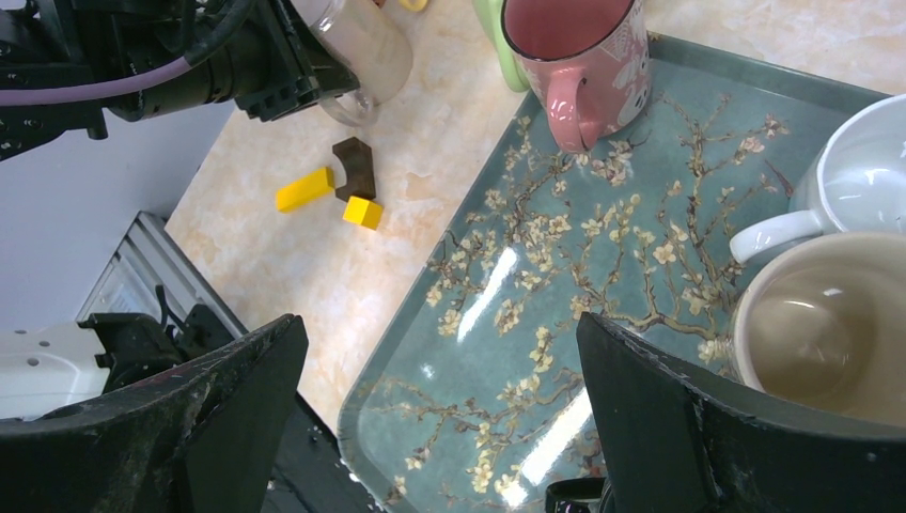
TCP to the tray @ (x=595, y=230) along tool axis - 17.4 centimetres
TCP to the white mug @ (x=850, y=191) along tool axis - 14.4 centimetres
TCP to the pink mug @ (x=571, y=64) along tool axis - 19.3 centimetres
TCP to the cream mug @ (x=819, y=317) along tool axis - 7.8 centimetres
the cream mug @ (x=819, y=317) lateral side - Right
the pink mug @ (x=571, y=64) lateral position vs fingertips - 7.7 centimetres right
